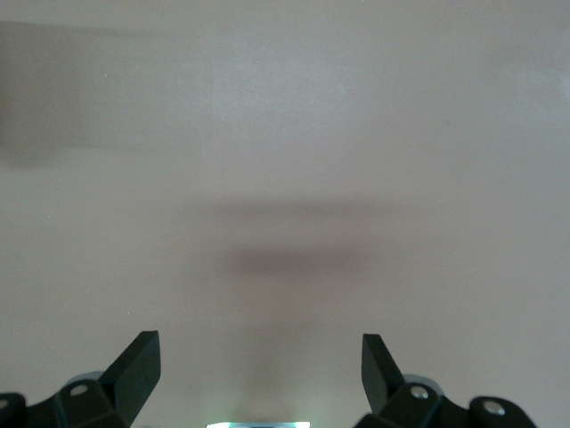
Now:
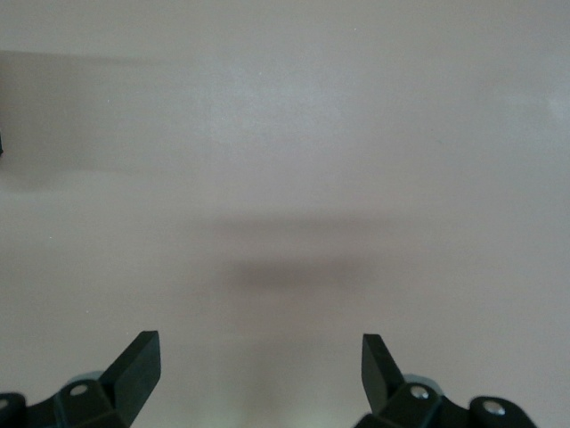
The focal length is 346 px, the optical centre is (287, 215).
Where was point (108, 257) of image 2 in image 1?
[108, 236]
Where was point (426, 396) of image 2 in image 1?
on the gripper
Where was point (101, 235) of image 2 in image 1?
[101, 214]
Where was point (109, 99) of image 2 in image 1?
[106, 73]
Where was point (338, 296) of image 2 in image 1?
[340, 278]
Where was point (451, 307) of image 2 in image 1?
[454, 290]
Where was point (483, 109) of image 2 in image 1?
[493, 87]
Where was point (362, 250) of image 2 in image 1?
[366, 231]
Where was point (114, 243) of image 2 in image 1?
[114, 223]
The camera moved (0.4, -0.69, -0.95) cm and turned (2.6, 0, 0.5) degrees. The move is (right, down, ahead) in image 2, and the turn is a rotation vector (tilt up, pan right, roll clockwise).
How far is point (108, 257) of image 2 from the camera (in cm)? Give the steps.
In image 1: (108, 236)
Lens distortion: small
Without the rotation = (108, 236) rotated by (-2.6, 0, -0.5) degrees = (108, 253)
Disparity in y = 253 - 257 = -4 px, too small to triangulate
Estimated depth ~ 58.2 cm
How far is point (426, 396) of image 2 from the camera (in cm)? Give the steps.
In image 1: it moves with the camera, so can't triangulate
Estimated depth ~ 10.1 cm
